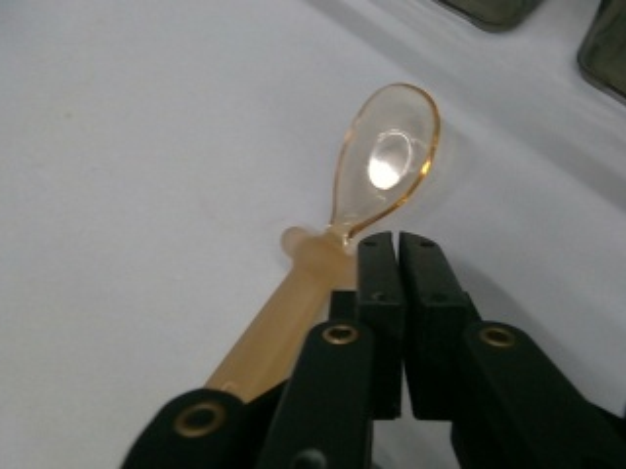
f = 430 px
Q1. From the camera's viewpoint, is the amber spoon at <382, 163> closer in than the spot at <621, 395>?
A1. No.

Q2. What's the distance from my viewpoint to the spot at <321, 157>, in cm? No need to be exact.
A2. 14 cm.

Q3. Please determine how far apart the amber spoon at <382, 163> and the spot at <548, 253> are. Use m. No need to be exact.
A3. 0.05 m.

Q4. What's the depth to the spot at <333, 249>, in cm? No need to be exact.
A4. 10 cm.

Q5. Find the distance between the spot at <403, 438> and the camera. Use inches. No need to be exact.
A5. 4 in.

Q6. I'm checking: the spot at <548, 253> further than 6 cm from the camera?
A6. Yes.

